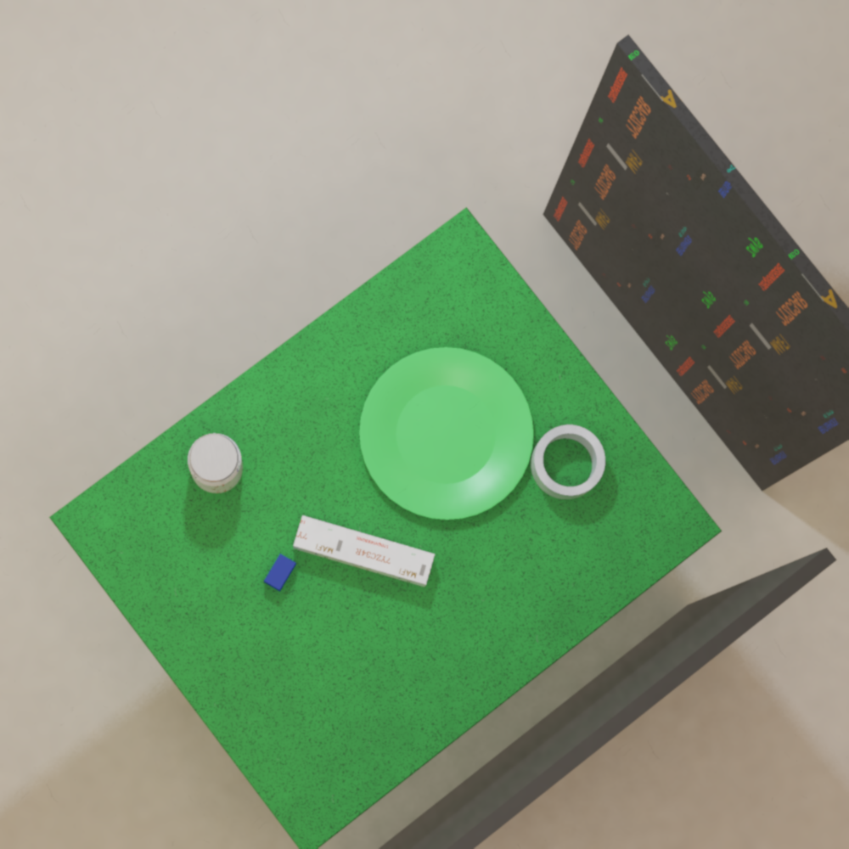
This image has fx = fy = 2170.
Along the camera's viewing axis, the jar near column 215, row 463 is 2.94 m out.
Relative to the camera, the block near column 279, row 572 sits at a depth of 3.00 m.
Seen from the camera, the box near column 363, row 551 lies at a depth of 3.00 m.
